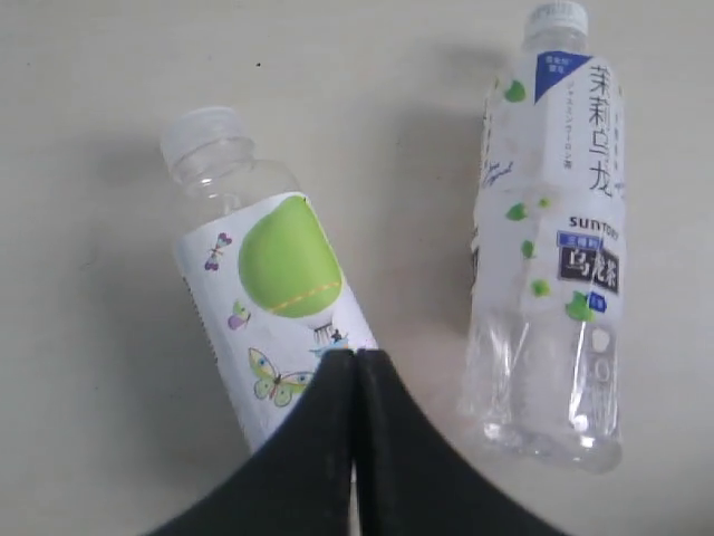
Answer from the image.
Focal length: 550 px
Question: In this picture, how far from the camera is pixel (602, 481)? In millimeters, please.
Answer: 257 millimeters from the camera.

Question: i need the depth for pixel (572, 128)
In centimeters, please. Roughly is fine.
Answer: The camera is 23 centimeters from pixel (572, 128).

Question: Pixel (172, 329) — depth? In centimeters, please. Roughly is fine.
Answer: That's 27 centimeters.

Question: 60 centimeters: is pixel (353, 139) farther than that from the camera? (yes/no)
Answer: no

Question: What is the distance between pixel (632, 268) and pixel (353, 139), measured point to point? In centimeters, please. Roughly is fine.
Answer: ~16 centimeters

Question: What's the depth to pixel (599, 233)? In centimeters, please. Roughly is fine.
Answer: 22 centimeters from the camera.

